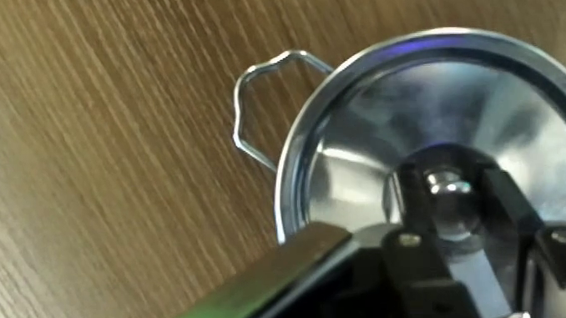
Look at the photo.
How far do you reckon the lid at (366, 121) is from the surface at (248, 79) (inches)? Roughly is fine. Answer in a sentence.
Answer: The segment joining the lid at (366, 121) and the surface at (248, 79) has a length of 2 inches.
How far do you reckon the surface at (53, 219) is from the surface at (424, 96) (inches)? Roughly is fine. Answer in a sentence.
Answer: The segment joining the surface at (53, 219) and the surface at (424, 96) has a length of 5 inches.
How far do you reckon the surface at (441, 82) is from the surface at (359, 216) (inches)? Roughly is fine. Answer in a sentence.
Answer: The segment joining the surface at (441, 82) and the surface at (359, 216) has a length of 2 inches.
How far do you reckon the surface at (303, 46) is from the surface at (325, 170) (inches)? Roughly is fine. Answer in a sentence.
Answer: The segment joining the surface at (303, 46) and the surface at (325, 170) has a length of 2 inches.
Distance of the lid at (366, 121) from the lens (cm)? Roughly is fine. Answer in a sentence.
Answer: The camera sees the lid at (366, 121) at a depth of 18 centimetres.
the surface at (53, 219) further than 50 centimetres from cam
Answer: nope
